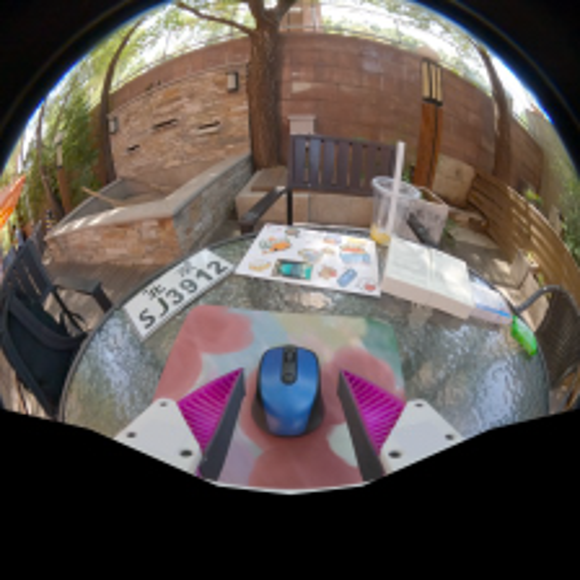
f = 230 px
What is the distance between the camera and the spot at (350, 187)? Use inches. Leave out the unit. 36.8
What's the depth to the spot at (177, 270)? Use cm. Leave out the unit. 33.3
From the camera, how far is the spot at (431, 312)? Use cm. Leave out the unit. 27.0
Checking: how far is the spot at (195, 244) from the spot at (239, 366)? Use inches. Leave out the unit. 62.1
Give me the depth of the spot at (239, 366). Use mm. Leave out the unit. 222
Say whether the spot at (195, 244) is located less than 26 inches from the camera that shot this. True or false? false
